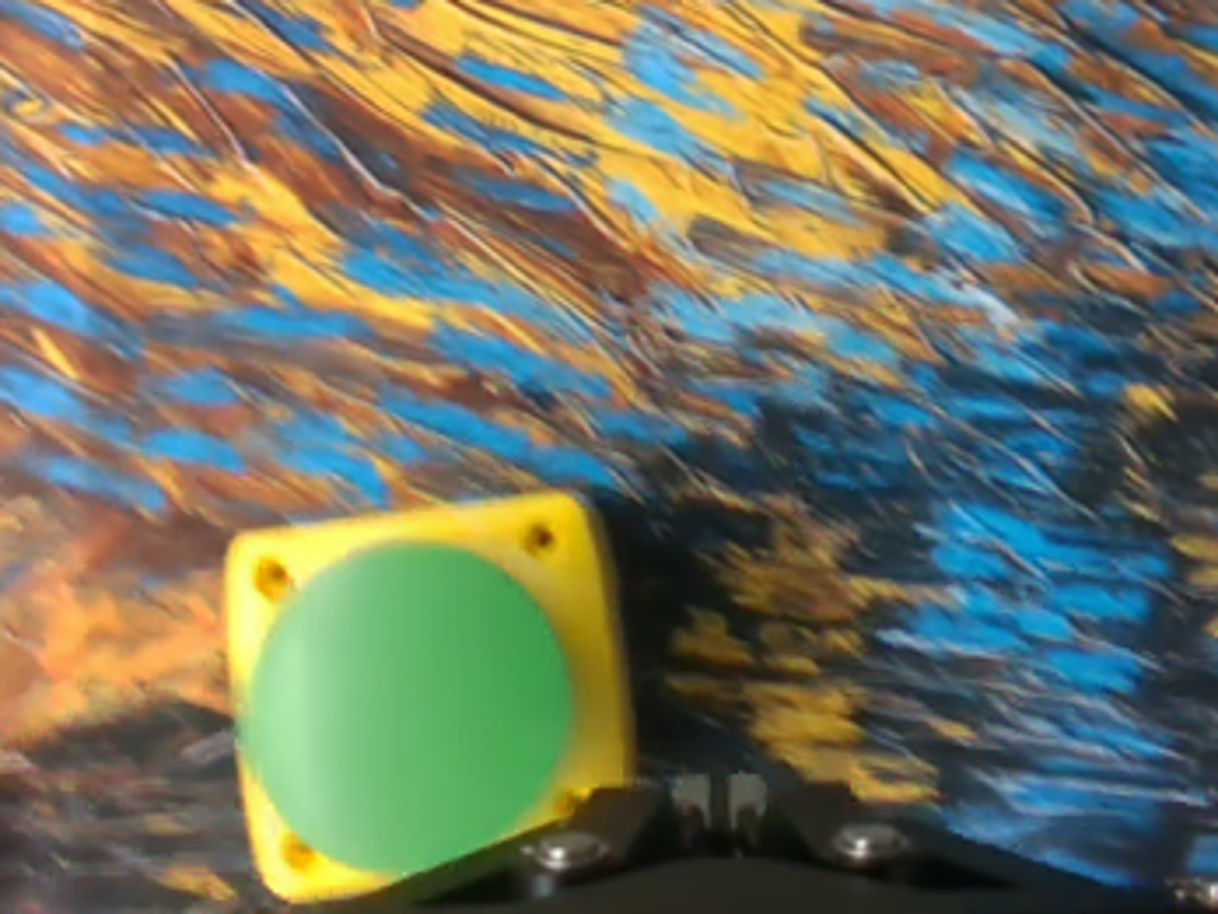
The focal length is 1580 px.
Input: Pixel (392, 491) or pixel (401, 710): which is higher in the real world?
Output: pixel (401, 710)
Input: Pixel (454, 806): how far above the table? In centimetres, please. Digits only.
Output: 8.5
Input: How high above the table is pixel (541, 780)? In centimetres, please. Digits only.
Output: 8.4
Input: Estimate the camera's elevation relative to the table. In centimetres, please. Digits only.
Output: 38.2
